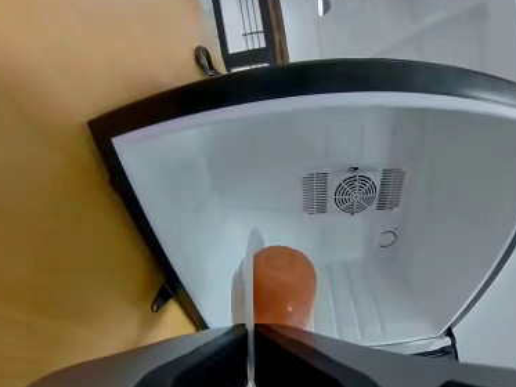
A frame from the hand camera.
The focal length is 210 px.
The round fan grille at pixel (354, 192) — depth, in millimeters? 365 mm
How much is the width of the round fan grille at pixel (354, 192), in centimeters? 8.3 cm
